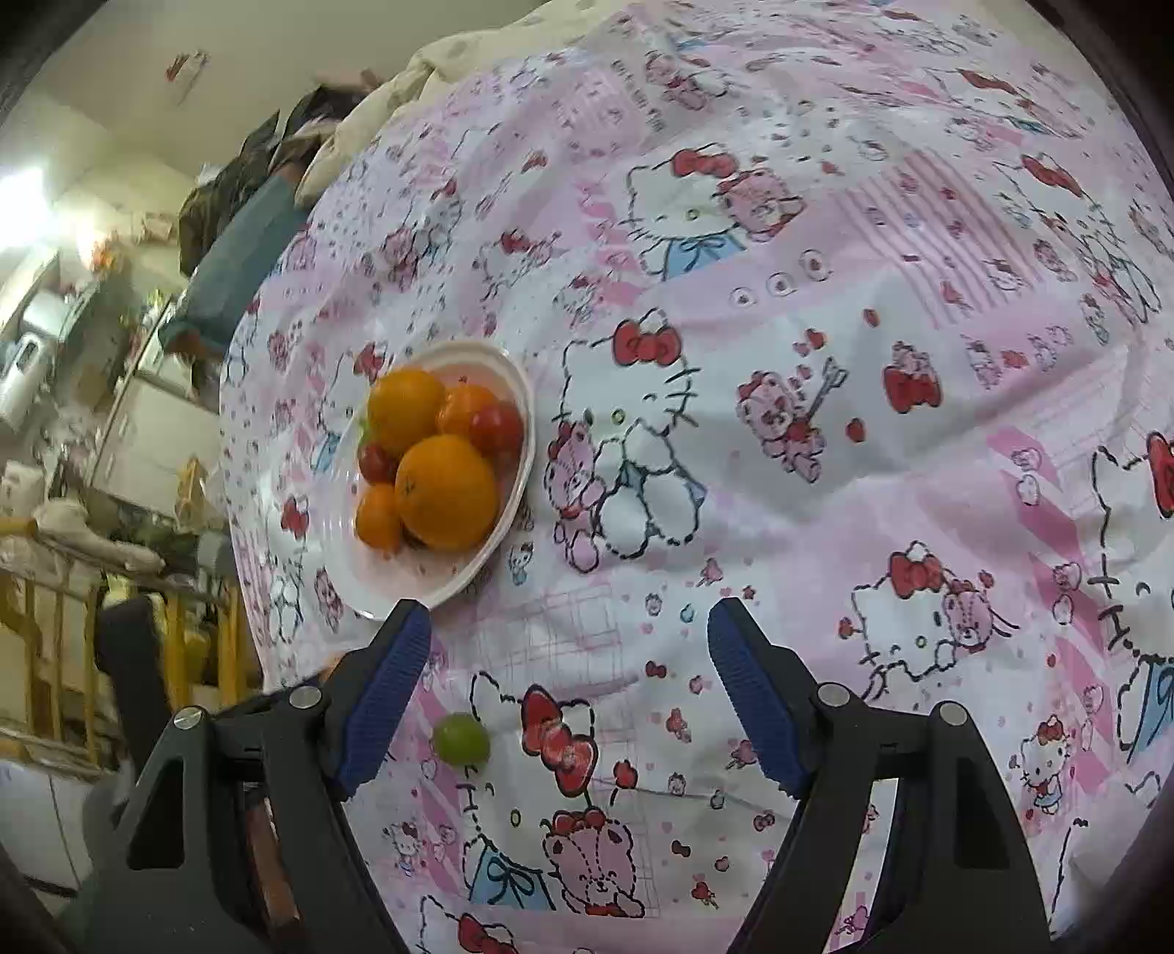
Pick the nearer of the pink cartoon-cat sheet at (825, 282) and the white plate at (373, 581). Going with the pink cartoon-cat sheet.
